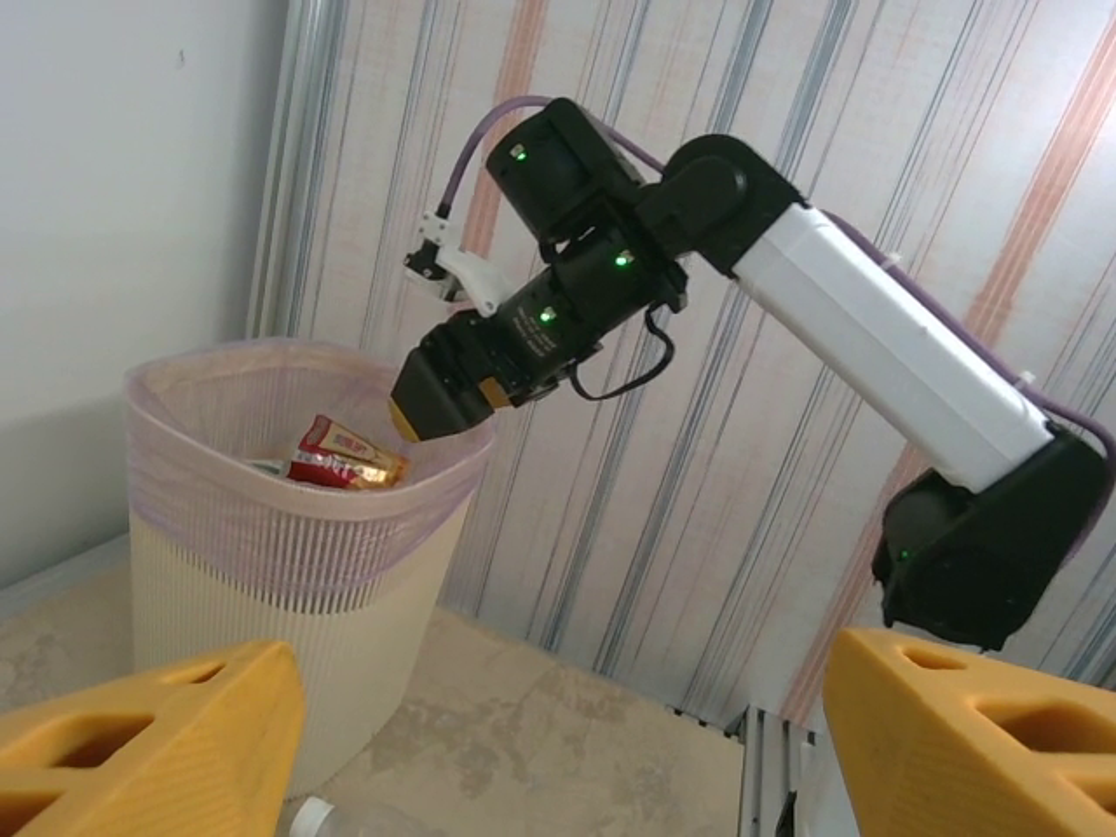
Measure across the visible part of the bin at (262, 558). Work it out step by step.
True size ≈ 25.4 cm
Opposite edges: (129, 501), (431, 611)
Size in pixels = √((431 − 129)² + (611 − 501)²) = 321 px
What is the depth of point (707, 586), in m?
0.793
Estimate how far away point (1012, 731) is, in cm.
7.1
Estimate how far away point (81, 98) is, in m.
0.630
